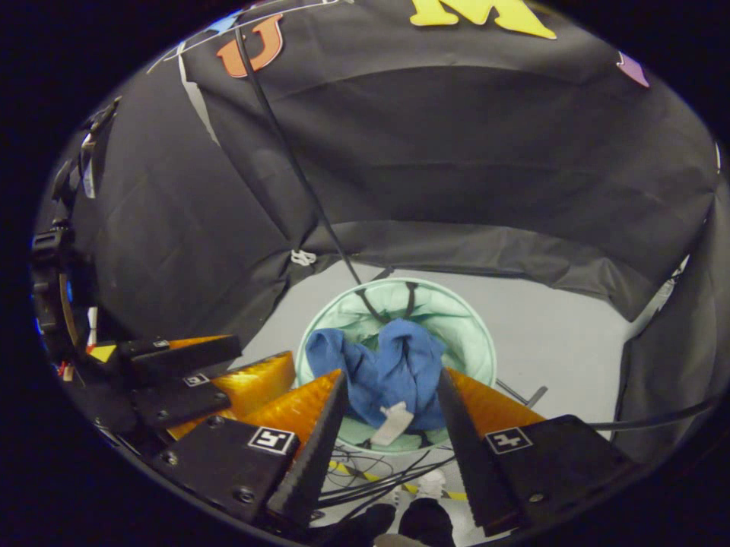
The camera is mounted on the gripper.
Q1. Estimate the distance from the camera to point (x=403, y=206). (in centimetres) Roughly is fine. Just the number.
A1. 79

Q2. For the mint-green laundry hamper at (x=483, y=342) and the thin black rack pole at (x=285, y=144), which is farther from the camera?
A2. thin black rack pole

Q3. Point (x=399, y=460) is how far from the camera (centimetres)? Roughly is fine. Just the number.
A3. 49

